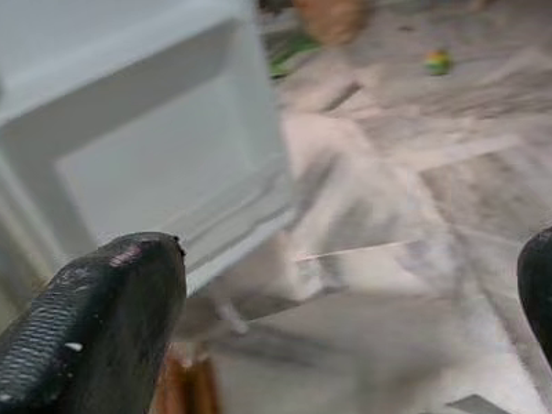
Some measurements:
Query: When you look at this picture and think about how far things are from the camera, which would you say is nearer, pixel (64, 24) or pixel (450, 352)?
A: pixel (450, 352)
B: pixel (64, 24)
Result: B
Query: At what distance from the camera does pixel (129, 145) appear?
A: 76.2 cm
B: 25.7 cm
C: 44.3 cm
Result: A
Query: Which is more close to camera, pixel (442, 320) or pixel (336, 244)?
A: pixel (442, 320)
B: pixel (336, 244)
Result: A
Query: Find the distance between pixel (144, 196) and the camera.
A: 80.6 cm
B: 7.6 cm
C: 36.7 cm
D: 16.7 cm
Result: A
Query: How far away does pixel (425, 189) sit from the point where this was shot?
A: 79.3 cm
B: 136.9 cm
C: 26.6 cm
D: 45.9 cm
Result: B
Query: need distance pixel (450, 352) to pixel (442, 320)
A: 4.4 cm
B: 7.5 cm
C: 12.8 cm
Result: B
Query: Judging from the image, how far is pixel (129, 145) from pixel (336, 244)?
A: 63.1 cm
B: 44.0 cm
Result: A
